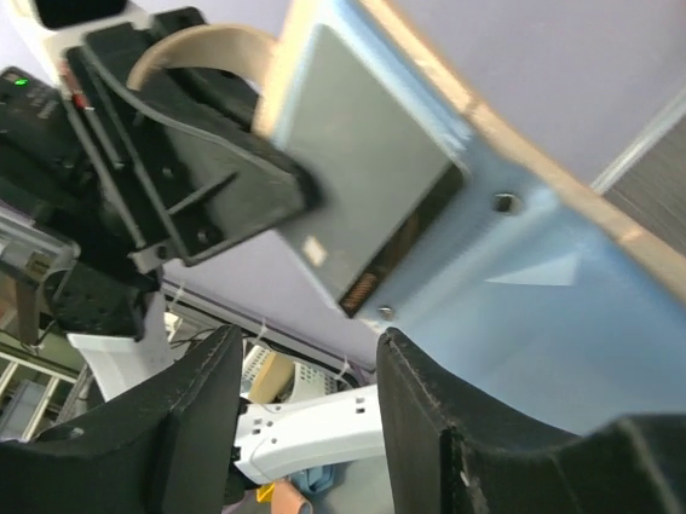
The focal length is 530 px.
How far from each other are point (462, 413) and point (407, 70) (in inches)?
3.15

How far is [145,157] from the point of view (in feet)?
0.68

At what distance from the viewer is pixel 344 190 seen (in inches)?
6.24

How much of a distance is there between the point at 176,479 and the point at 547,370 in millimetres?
111

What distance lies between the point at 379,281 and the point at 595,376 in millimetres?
67

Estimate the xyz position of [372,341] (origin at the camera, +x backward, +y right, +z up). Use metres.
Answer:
(-0.823, 0.045, -0.133)

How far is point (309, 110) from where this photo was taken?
0.498 feet

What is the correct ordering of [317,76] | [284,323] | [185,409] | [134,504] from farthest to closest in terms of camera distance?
1. [284,323]
2. [317,76]
3. [185,409]
4. [134,504]

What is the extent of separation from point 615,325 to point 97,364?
35.8cm

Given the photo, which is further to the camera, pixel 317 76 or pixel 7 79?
pixel 7 79

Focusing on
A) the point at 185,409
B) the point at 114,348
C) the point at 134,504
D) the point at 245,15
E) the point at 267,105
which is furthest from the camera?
the point at 245,15

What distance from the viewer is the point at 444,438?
74 mm

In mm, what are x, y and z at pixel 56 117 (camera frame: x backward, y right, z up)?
(-262, -147, 71)

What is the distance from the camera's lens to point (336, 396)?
1.545 feet

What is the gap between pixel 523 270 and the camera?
13.6 cm

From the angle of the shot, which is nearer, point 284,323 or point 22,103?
point 22,103

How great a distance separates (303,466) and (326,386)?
13.71 inches

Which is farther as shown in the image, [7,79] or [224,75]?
[7,79]

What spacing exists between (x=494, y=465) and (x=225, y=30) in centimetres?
15.3

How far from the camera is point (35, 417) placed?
3.59 metres

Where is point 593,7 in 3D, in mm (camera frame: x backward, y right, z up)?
(-576, 266, 265)

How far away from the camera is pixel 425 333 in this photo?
0.584 feet

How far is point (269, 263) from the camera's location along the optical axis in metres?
0.73
